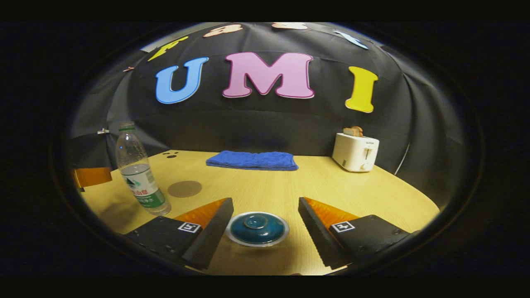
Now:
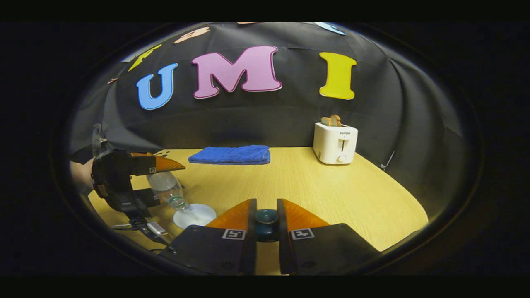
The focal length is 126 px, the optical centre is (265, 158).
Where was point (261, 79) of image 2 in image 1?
[296, 86]
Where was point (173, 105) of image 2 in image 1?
[195, 101]
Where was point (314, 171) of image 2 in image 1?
[342, 178]
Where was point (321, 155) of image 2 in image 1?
[346, 162]
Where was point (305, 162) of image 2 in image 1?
[331, 169]
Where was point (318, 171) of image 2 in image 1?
[345, 177]
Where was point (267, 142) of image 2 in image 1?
[287, 149]
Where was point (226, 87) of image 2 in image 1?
[260, 89]
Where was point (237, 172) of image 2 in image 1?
[270, 177]
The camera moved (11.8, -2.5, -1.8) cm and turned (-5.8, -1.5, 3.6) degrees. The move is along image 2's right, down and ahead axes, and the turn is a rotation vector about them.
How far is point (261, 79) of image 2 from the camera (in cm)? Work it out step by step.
In image 1: (296, 86)
Lens distortion: too large to triangulate
Depth ~ 38.7 cm
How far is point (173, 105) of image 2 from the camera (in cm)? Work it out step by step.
In image 1: (195, 101)
Lens distortion: too large to triangulate
Depth ~ 44.0 cm
